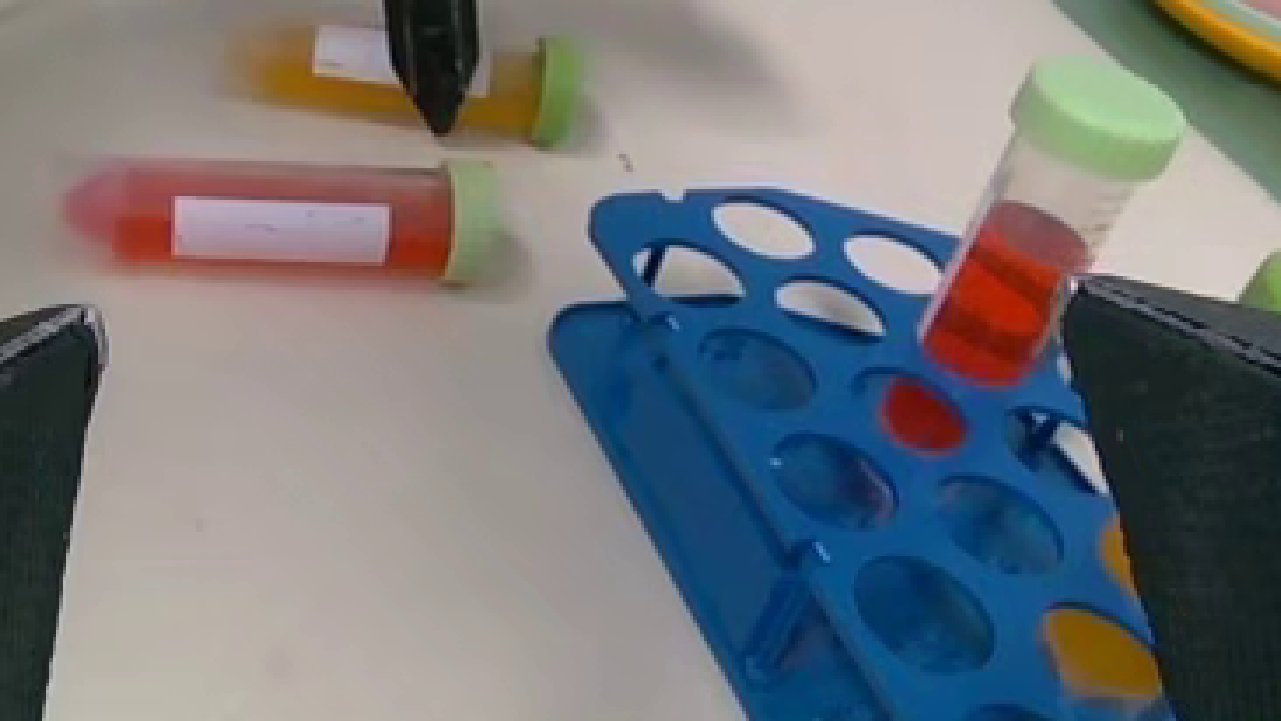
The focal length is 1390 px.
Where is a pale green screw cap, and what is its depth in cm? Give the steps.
Position in the image: (1093, 113)
Edges: (1026, 80), (1170, 152)
Size in pixels = √((1170 − 1026)² + (152 − 80)²) = 161 px
Actual size ≈ 3.2 cm
Depth = focal length × actual size ÷ size in pixels = 1390 × 3.2 ÷ 161 = 27.6 cm
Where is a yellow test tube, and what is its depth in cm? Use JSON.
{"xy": [330, 68], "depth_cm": 42.9}
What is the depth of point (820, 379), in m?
0.313
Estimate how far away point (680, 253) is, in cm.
38.1
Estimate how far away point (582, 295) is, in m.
0.392
